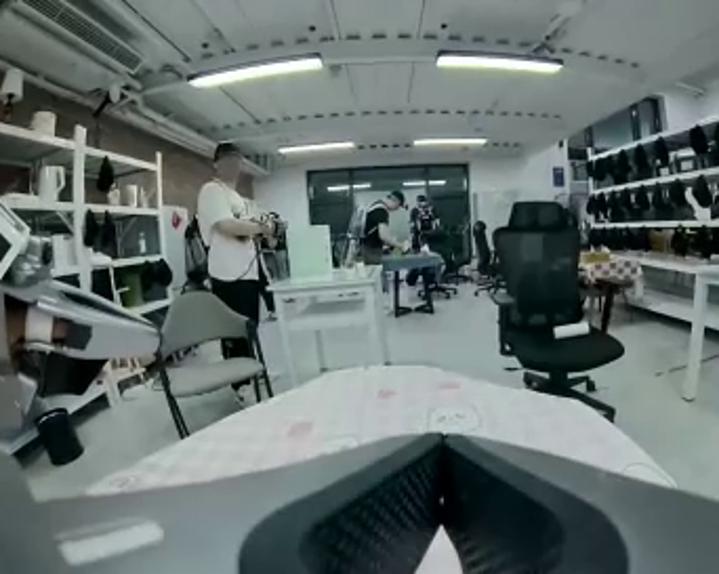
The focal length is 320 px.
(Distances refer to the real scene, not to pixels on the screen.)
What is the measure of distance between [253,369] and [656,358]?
2.532 m

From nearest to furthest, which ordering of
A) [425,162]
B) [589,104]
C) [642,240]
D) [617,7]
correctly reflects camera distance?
1. [617,7]
2. [642,240]
3. [589,104]
4. [425,162]

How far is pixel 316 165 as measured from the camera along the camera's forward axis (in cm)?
522.9

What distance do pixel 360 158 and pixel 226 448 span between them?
16.931 feet

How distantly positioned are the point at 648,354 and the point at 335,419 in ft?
7.838

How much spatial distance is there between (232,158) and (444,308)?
9.675 ft

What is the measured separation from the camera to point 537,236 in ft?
4.805

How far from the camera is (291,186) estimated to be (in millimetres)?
5328

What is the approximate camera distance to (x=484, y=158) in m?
4.760

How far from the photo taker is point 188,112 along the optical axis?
380.8 cm

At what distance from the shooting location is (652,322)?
2.102 meters

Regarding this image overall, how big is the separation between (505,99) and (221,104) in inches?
143.30

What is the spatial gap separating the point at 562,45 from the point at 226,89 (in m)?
3.617

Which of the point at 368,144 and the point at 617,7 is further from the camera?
the point at 368,144

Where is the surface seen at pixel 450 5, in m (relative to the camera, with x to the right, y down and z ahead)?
(0.573, -2.232, 1.927)

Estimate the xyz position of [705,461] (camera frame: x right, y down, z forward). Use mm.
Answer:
(1344, 760, 698)

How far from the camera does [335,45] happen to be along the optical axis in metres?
2.522

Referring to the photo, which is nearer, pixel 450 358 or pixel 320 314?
pixel 320 314

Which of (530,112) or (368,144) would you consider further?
(368,144)

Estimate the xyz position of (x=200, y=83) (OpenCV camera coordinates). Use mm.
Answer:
(-1488, -1745, 2527)

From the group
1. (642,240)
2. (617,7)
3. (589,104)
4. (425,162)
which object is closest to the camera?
(617,7)

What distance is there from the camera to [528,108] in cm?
363.4

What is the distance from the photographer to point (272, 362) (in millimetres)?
2703
